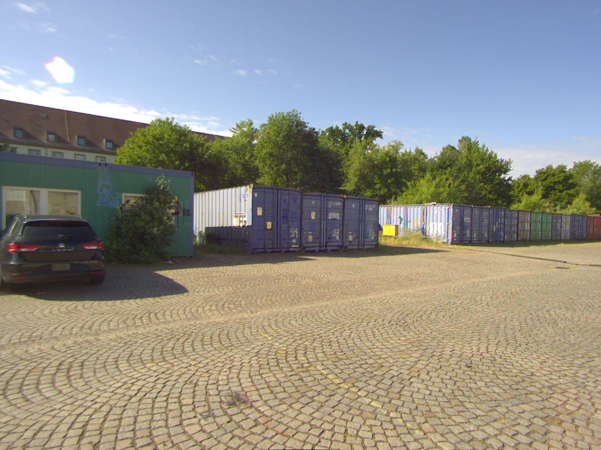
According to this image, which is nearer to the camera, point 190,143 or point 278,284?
point 278,284

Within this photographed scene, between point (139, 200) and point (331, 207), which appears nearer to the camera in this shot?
point (139, 200)

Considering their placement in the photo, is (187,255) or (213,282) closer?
(213,282)

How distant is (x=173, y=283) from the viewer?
25.9ft

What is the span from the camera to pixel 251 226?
48.4ft

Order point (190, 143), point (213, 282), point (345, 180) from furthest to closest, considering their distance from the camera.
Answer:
point (345, 180)
point (190, 143)
point (213, 282)

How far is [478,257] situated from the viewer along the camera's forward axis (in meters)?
15.4

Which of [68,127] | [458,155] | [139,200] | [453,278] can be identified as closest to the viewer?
[453,278]

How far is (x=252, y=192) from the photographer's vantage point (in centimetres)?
1474

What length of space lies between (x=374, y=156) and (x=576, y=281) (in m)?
42.7

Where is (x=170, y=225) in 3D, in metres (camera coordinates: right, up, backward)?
(-4.10, -0.03, -11.72)

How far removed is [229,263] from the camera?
10.9 metres

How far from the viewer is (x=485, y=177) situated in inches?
2608

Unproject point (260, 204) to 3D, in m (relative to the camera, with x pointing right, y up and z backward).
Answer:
(-1.61, 0.79, -15.00)

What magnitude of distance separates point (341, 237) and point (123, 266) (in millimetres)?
10471

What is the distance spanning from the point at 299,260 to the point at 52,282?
6.97 metres

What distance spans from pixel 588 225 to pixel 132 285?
50.0m

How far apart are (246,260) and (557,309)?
323 inches

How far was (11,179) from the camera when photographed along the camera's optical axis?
10257mm

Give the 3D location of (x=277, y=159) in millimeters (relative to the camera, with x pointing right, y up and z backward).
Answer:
(-2873, 8047, -47050)

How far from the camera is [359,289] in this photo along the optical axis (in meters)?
8.11

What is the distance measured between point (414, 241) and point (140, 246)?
1648 cm

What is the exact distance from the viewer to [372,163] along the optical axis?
52640 millimetres
